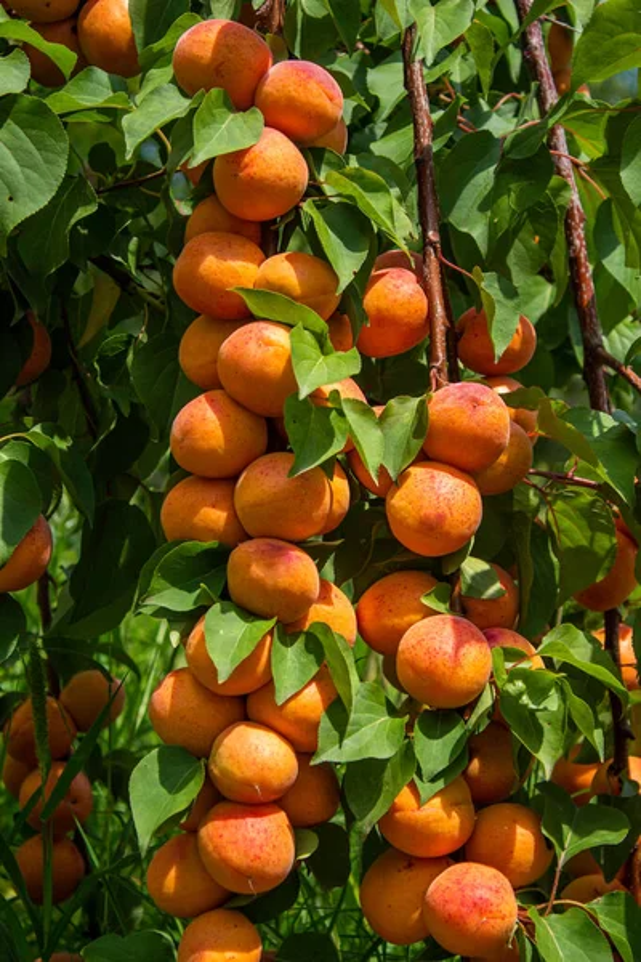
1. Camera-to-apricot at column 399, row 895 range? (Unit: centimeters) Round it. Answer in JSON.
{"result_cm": 103}
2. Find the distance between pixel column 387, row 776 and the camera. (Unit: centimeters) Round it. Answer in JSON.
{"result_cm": 102}
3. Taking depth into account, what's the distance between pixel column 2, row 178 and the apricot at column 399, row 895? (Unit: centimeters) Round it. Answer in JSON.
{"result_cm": 43}
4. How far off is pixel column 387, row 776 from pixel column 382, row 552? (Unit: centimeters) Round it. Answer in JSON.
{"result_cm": 14}
